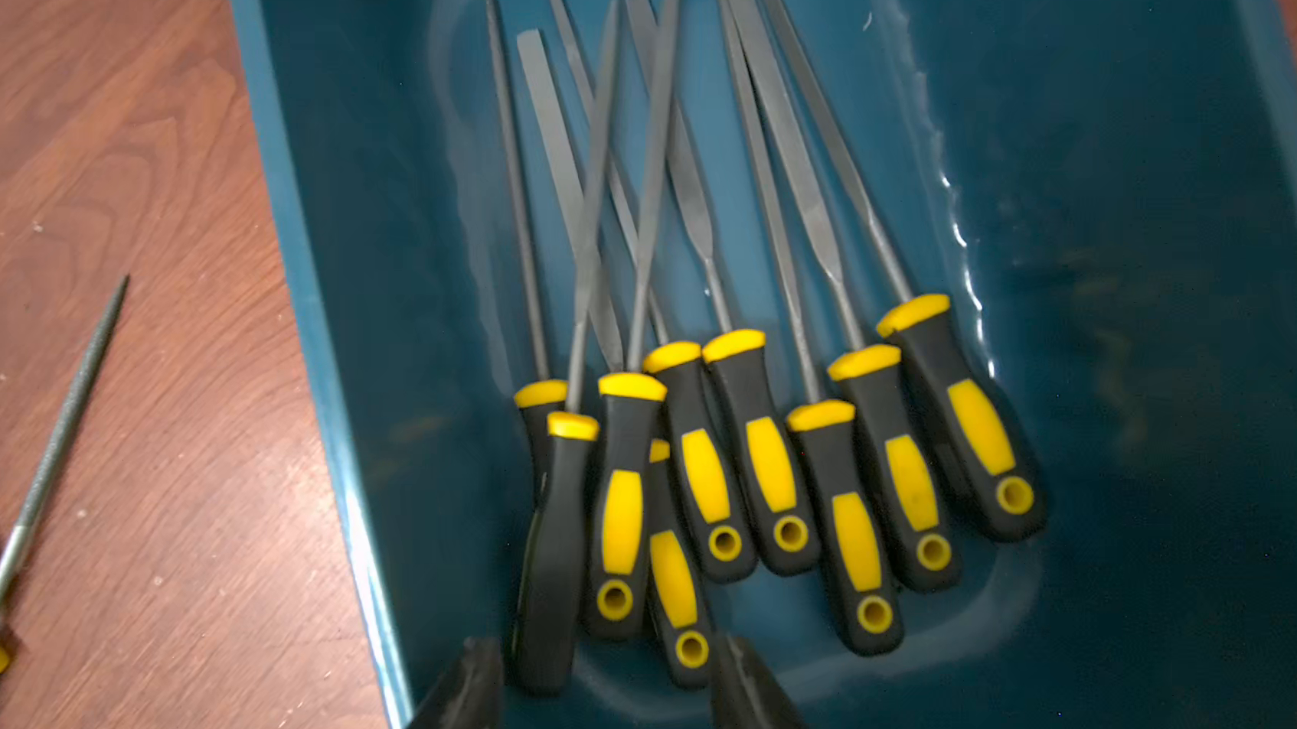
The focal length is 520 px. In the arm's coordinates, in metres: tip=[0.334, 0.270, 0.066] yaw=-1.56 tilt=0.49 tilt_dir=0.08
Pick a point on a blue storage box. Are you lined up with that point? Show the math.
Blue storage box: at (1171, 165)
Where the gripper would land: (624, 611)
Error right in the image: about 0.104 m
Error up in the image: about 0.090 m
Image right, in the arm's axes = (cos(yaw), sin(yaw)) = (cos(-1.56), sin(-1.56)) = (0.011, -1.000)
Image up, in the arm's axes = (-sin(yaw), cos(yaw)) = (1.000, 0.011)
Move = error right * image right + error up * image up = 0.104 * (0.011, -1.000) + 0.090 * (1.000, 0.011) = (0.091, -0.103) m
New position = tip + move = (0.334, 0.270) + (0.091, -0.103) = (0.425, 0.167) m
Length of the move = sqrt(0.091^2 + (-0.103)^2) = 0.137 m
Lined up (within 0.02 m)? 0.137 >= 0.02, so no
